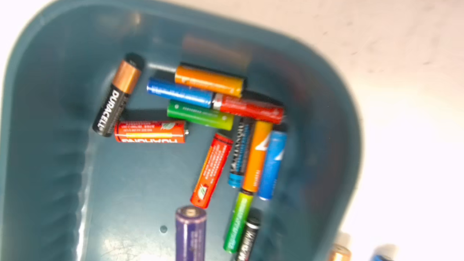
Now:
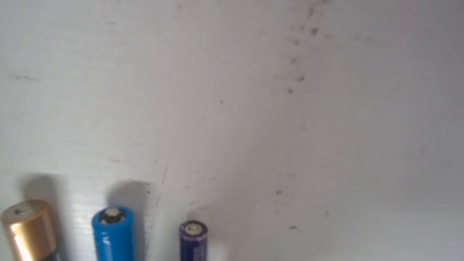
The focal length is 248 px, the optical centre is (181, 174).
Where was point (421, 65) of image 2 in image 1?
out of view
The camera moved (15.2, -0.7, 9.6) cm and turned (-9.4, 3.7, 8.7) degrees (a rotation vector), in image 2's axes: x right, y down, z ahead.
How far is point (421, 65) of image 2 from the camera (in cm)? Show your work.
Match in image 1: out of view, so can't triangulate
Estimated depth ≈ 6.9 cm
